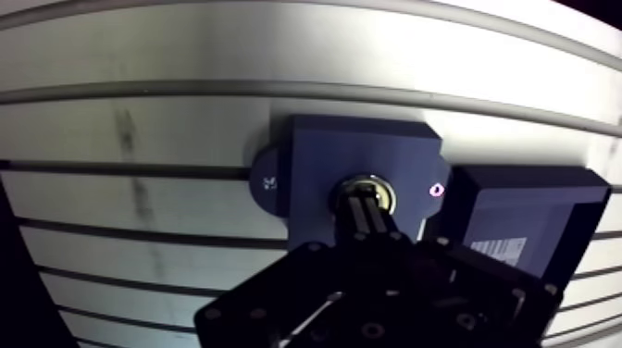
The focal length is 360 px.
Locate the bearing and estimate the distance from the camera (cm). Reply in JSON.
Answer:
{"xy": [363, 179], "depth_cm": 17.5}

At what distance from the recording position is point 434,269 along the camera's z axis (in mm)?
107

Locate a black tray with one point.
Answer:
(532,208)

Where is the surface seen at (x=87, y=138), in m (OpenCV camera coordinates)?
(-0.127, -0.024, 0.187)

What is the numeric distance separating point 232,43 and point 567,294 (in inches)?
14.93

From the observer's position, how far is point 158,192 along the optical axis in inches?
8.12

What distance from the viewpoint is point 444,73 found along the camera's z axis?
0.572 ft

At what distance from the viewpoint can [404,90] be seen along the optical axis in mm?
184

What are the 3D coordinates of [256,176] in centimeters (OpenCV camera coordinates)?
(-2.2, -0.1, 18.9)

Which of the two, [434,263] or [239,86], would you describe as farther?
[239,86]

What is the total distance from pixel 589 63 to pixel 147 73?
0.273 meters

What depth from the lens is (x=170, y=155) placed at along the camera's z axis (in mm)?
194

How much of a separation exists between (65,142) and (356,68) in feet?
0.589

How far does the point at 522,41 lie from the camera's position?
0.163 meters

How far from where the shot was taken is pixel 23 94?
177mm

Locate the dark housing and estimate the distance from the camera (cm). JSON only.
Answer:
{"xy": [356, 146], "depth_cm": 17.0}

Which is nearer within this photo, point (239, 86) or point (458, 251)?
point (458, 251)

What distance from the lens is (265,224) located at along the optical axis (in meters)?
0.218

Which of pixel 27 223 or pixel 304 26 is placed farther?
pixel 27 223

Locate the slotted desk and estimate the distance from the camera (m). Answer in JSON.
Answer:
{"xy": [167, 101], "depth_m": 0.180}
